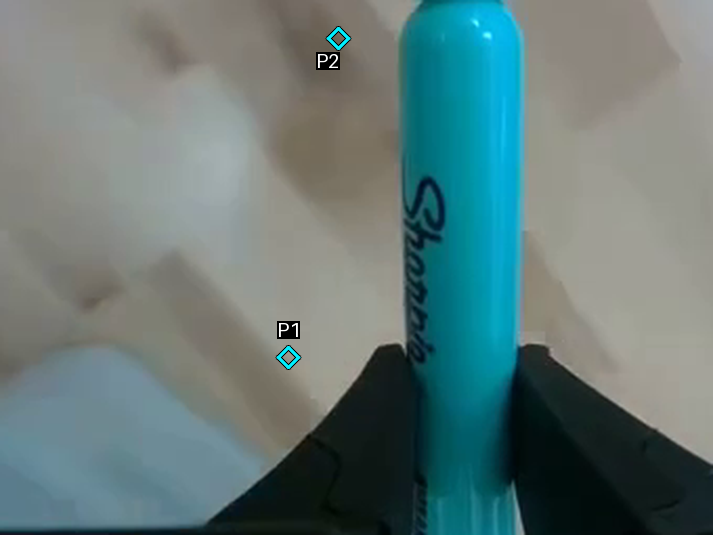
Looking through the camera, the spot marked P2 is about 0.225 m away.
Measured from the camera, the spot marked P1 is 0.253 m away.
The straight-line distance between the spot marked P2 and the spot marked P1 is 0.113 m.
